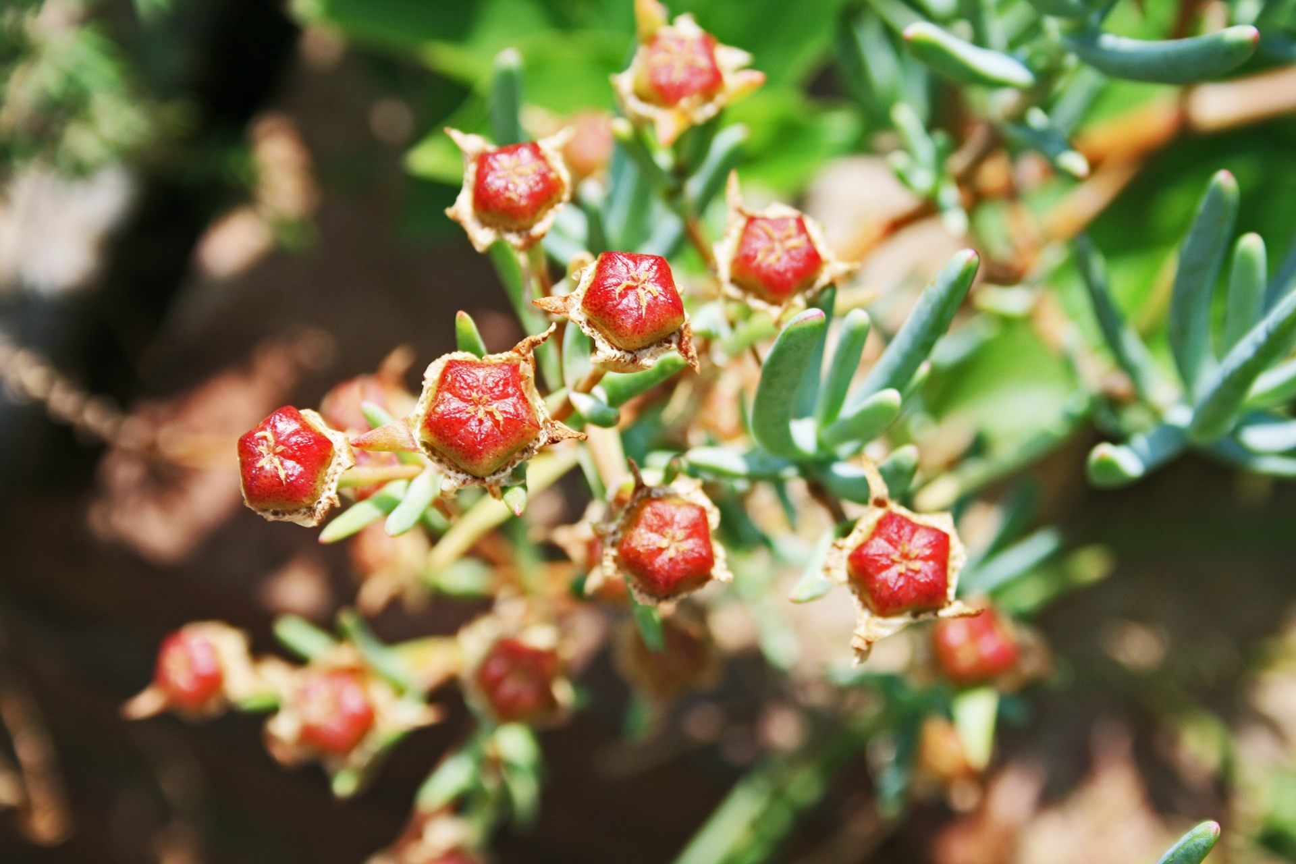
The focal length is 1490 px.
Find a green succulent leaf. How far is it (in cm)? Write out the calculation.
Position in the image: (1200, 280)
Opposite edges: (1184, 386), (1221, 171)
Span in the image = sqrt((1221 - 1184)^2 + (386 - 171)^2) = 218 px
True span ≈ 1.7 cm
Distance = focal length * true span / span in the image = 1490 * 1.7 / 218 = 11.6 cm
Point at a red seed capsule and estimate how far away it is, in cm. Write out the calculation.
Position in the image: (484, 415)
Opposite edges: (435, 462), (552, 332)
Span in the image = sqrt((552 - 435)^2 + (462 - 332)^2) = 175 px
True span ≈ 1.1 cm
Distance = focal length * true span / span in the image = 1490 * 1.1 / 175 = 9.4 cm
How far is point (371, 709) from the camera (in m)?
0.129
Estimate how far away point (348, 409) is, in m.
0.121
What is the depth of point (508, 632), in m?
0.131
